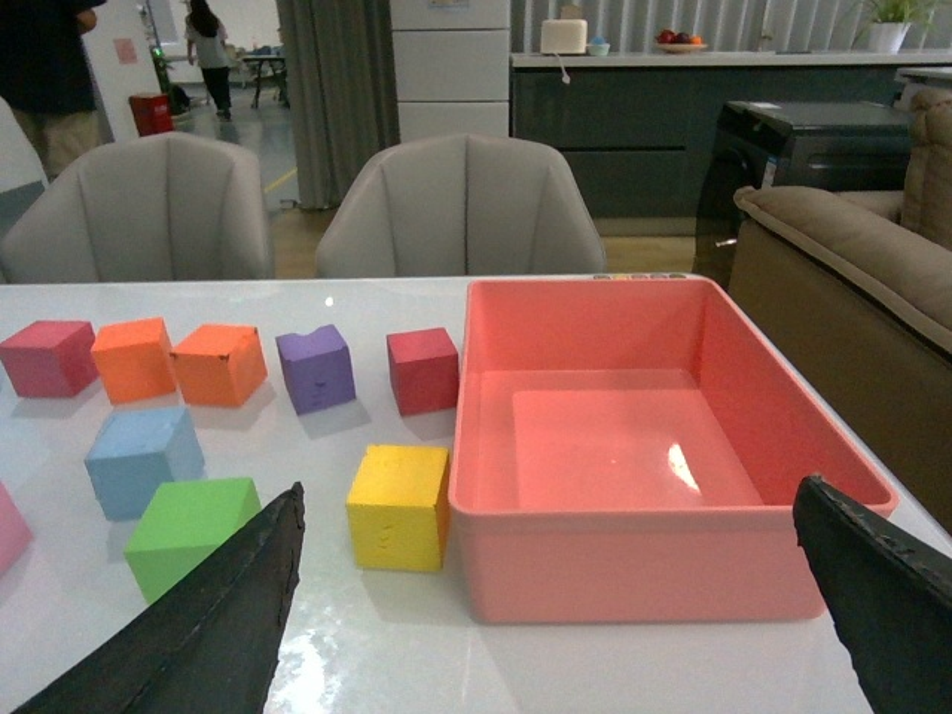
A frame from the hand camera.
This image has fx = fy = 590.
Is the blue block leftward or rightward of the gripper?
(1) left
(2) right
(1) left

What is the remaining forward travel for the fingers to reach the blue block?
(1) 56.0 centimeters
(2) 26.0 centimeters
(2) 26.0 centimeters

